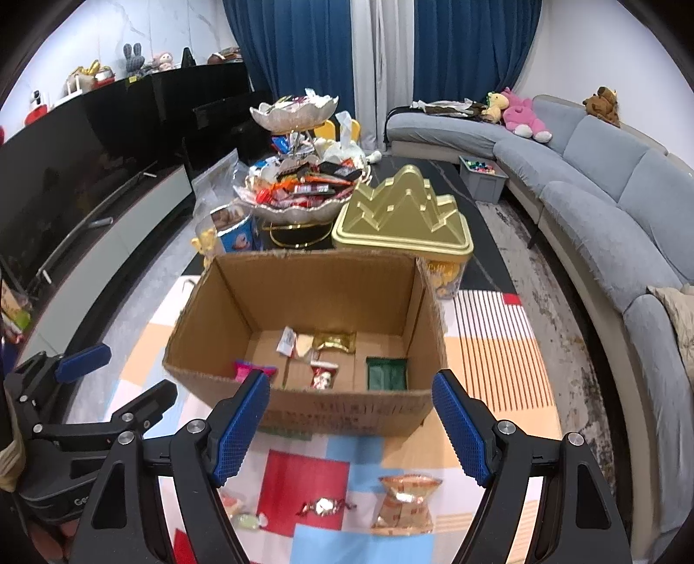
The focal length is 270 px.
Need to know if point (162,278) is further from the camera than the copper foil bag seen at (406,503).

Yes.

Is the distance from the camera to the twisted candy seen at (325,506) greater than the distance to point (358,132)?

No.

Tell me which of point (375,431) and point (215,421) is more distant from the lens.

Point (375,431).

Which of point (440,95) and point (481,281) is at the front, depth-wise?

Point (481,281).

